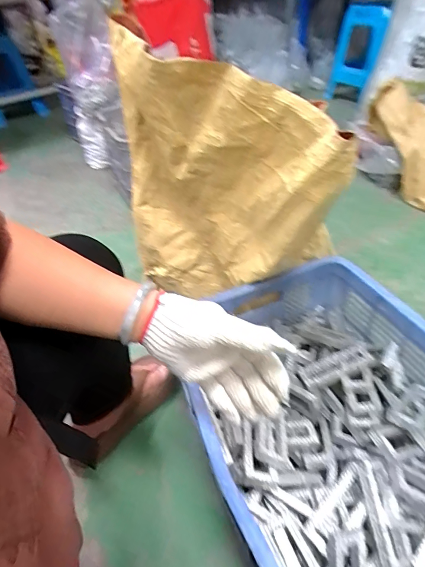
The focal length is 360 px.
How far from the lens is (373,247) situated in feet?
3.853

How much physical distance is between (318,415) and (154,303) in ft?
1.249

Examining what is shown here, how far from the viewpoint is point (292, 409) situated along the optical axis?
0.595 metres

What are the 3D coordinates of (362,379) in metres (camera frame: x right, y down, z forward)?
(0.230, 0.147, 0.559)

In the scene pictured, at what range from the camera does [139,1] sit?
4.947 ft

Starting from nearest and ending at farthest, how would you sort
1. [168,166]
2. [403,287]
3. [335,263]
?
[168,166], [335,263], [403,287]

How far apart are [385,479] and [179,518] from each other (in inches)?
14.15

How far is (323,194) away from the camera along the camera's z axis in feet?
1.327

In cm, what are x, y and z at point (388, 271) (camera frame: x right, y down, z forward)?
(52.1, -3.4, 108.1)

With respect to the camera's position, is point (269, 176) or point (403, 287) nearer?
point (269, 176)

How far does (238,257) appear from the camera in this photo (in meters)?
0.646

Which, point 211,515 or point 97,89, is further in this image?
point 97,89

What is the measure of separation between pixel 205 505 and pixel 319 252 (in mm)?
487

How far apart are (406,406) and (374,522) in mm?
188

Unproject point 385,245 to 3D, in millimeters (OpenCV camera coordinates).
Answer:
(558, -121, 1177)

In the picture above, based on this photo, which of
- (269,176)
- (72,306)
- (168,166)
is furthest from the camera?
(168,166)

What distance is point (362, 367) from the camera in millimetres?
562

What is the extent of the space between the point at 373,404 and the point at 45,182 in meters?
1.636

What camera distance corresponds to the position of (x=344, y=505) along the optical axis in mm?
462

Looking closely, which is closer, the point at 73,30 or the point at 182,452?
the point at 182,452

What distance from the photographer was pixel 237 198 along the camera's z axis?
0.575 metres

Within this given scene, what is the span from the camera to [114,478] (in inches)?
27.04

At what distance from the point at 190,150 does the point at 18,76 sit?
87.60 inches
